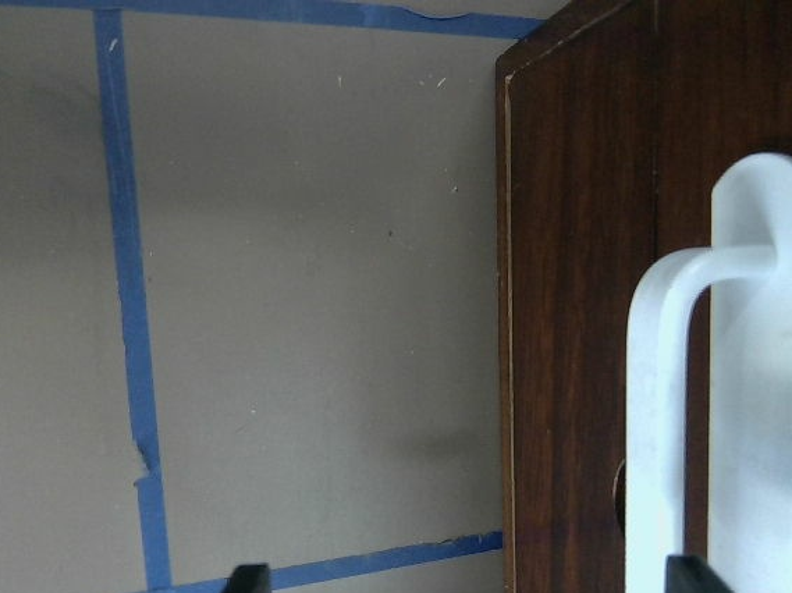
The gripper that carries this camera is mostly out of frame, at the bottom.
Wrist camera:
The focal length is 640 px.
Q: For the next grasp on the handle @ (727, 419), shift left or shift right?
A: The answer is right.
